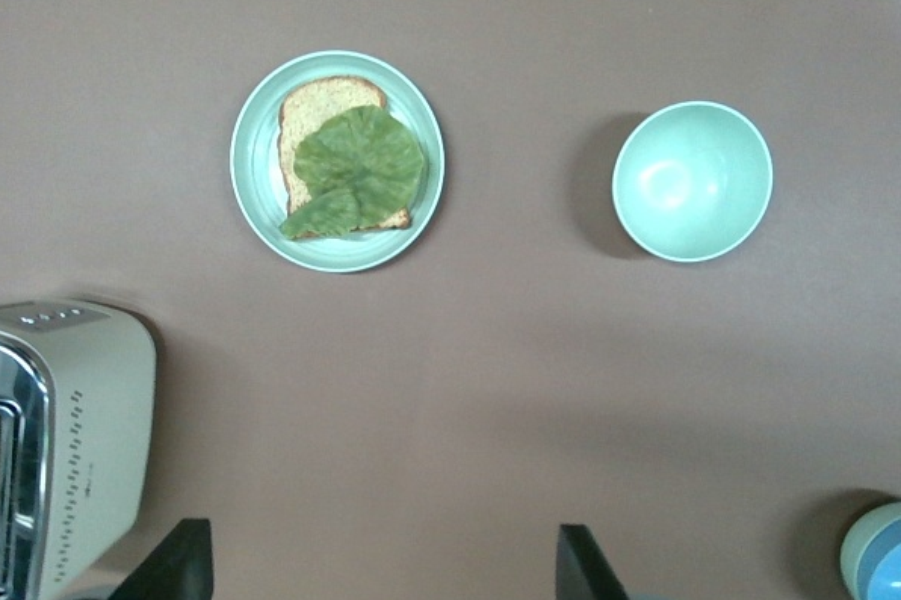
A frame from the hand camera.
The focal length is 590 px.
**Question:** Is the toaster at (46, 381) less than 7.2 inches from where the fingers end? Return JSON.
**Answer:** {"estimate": false}

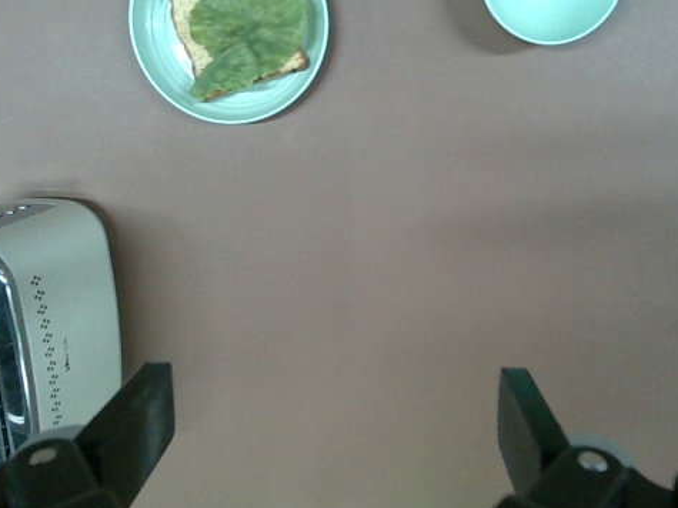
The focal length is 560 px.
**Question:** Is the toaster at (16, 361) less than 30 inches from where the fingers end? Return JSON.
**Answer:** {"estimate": true}

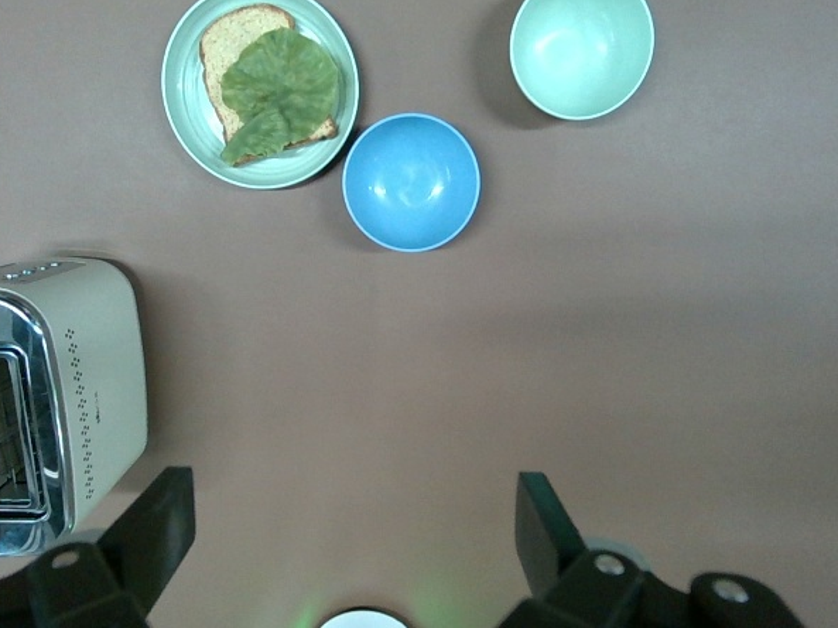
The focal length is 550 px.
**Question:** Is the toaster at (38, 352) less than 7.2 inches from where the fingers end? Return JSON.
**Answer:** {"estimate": false}

